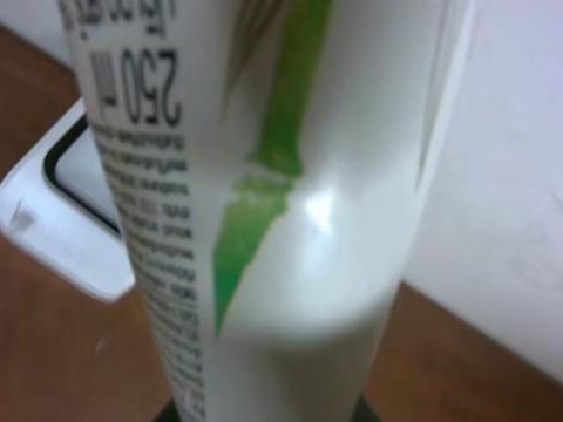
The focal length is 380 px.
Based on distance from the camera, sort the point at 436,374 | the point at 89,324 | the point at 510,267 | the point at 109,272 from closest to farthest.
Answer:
the point at 109,272
the point at 89,324
the point at 510,267
the point at 436,374

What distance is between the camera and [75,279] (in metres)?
0.243

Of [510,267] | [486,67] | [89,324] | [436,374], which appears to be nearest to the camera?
[486,67]

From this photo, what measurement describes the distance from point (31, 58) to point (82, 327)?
19.8 cm

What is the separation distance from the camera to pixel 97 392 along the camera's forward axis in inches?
9.33

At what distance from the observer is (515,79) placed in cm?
19.4

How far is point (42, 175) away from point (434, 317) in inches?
16.26

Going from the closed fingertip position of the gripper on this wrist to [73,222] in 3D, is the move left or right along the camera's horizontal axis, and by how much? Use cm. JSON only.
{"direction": "left", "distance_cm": 10.8}

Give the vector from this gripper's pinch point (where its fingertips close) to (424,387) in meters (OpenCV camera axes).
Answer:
(0.153, 0.150, 0.307)

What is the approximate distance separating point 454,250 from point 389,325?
0.108 m

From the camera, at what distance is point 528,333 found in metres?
0.441

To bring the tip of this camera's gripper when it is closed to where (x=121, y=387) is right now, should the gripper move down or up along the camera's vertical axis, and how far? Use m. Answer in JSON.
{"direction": "down", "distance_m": 0.082}

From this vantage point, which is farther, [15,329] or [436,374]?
[436,374]

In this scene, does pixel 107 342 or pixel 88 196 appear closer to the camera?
pixel 88 196

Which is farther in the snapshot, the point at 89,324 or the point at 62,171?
the point at 89,324

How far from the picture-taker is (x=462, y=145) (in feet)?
0.786

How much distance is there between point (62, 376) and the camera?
229 millimetres

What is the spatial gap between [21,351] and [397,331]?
334 mm

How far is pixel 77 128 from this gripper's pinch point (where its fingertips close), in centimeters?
17.3

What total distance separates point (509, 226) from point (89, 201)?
0.954 feet

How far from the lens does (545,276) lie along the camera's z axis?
0.333 metres

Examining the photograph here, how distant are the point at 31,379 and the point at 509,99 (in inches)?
12.35

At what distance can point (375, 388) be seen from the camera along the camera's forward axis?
14.39 inches

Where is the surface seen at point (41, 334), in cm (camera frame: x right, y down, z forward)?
(-14.9, 7.7, 22.8)

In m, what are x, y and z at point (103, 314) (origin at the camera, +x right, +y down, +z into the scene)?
(-0.120, 0.070, 0.251)

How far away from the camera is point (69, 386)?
230 millimetres

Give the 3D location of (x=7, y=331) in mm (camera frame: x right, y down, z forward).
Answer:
(-164, 72, 219)
